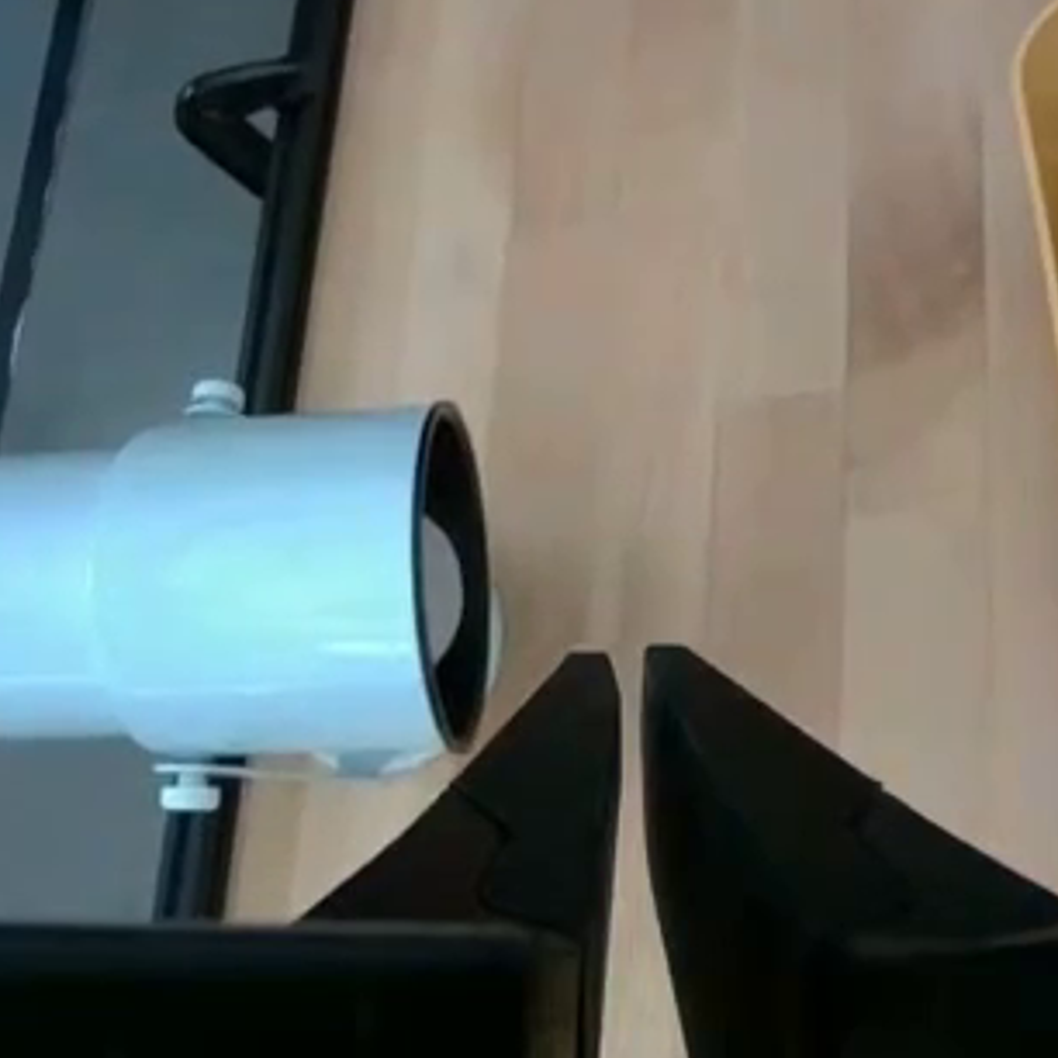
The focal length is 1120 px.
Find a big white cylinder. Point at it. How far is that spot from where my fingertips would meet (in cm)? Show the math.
Where the fingertips would meet: at (636, 699), depth ≈ 11.0 cm
Big white cylinder: at (205, 599), depth ≈ 30.2 cm
Ahead = object depth - fingertip depth = 30.2 - 11.0 = 19.2 cm
Right of the fingertips ≈ -9.8 cm
Down from the fingertips ≈ 0.7 cm
Straight-line distance = sqrt(ahead^2 + right^2 + down^2) = sqrt(19.2^2 + (-9.8)^2 + 0.7^2) = 21.6 cm
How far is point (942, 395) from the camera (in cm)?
38.5
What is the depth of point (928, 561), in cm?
37.3
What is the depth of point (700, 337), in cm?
42.8
